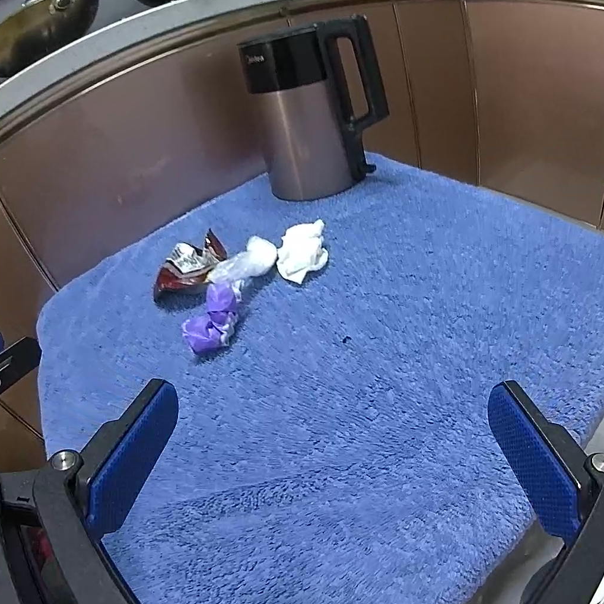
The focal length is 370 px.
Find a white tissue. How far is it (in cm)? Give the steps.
Pixel: (302, 250)
Opposite edges: (277, 255), (326, 249)
Size in the image = √((326 − 277)² + (255 − 249)²) = 49 px
Physical size ≈ 5.3 cm
Depth = focal length × physical size / size in the image = 370 × 5.3 / 49 = 40.0 cm
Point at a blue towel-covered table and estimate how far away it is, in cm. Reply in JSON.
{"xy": [384, 378], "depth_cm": 26.8}
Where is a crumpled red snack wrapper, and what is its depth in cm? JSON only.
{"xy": [186, 268], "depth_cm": 41.9}
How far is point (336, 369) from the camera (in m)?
0.284
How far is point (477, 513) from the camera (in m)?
0.172
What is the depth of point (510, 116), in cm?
92.2
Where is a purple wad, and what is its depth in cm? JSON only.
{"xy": [212, 323], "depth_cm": 32.0}
